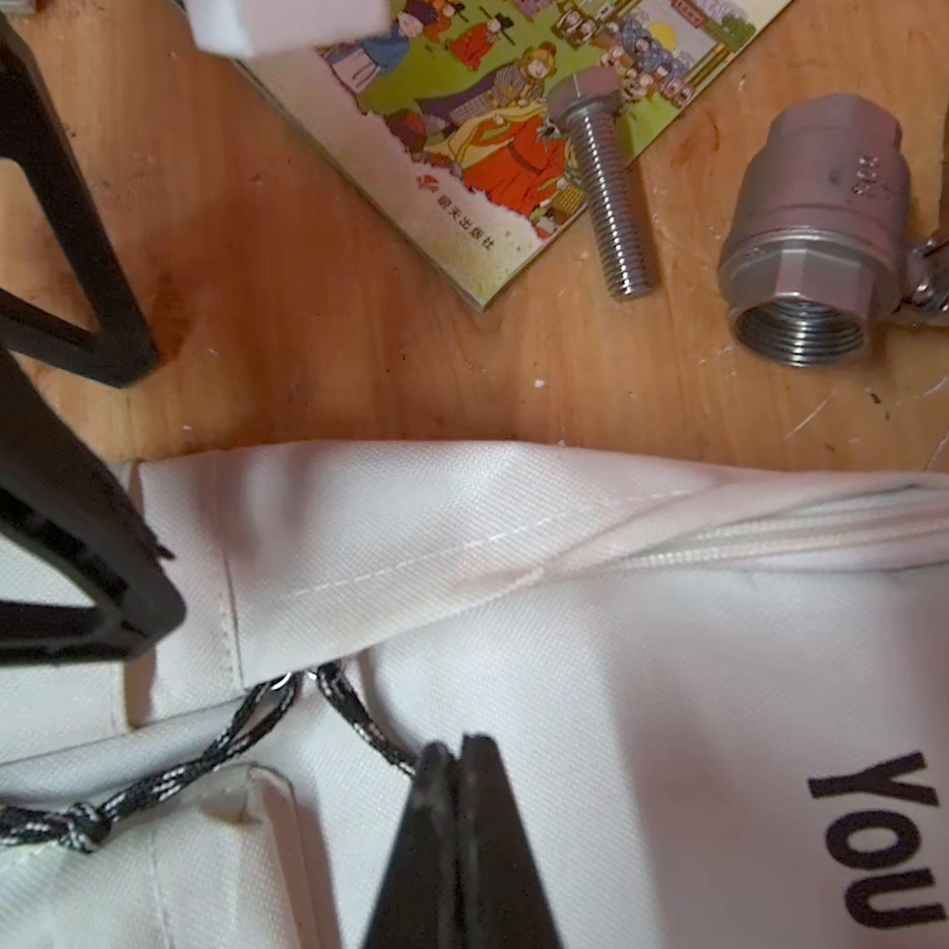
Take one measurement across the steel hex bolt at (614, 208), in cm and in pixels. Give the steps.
Real size: about 6.6 cm
Opposite edges: (575, 72), (640, 297)
Size in the image = sqrt((640 - 575)^2 + (297 - 72)^2) = 234 px
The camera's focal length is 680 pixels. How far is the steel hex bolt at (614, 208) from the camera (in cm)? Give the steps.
Distance from the camera = focal length * real size / size in the image = 680 * 6.6 / 234 = 19.2 cm
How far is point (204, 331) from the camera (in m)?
0.200
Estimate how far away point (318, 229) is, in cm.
21.2
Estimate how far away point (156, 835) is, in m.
0.145
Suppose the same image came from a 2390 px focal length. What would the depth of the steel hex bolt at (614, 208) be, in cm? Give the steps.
Distance from the camera = focal length * real size / size in the image = 2390 * 6.6 / 234 = 67.4 cm
